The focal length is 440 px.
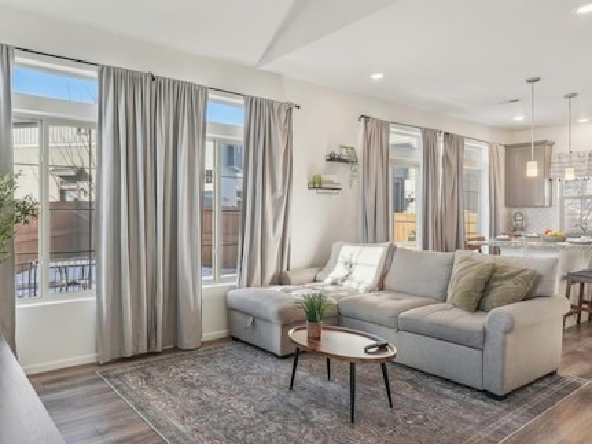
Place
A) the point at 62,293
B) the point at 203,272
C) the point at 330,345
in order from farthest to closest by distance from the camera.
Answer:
the point at 203,272 → the point at 62,293 → the point at 330,345

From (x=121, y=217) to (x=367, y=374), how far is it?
249 centimetres

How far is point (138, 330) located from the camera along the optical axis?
3.96 m

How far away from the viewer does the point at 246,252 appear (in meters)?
4.80

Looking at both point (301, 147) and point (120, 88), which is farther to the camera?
point (301, 147)

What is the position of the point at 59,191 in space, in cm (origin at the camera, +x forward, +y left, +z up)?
(373, 211, 27)

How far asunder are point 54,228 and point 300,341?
2.35 m

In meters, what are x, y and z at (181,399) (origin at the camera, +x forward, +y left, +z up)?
(3.17, 0.84, -1.29)

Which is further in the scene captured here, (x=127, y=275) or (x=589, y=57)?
(x=589, y=57)

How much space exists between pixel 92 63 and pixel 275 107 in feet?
6.69

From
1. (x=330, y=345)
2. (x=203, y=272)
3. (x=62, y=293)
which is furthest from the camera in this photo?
(x=203, y=272)

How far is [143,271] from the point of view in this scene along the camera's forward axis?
394 cm

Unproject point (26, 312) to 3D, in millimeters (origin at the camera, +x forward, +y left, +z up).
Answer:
(3464, 2241, -756)

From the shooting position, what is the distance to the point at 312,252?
5.68 meters

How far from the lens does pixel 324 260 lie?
5834mm

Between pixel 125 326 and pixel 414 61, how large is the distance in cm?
391

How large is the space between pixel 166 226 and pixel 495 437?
302 centimetres

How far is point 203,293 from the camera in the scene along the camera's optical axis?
4.59 metres

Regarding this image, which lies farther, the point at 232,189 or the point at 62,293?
the point at 232,189

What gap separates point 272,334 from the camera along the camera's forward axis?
412cm

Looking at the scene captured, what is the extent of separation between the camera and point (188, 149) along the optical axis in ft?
14.0

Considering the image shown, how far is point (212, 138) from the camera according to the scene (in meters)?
4.73

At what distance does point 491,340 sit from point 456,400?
1.65ft
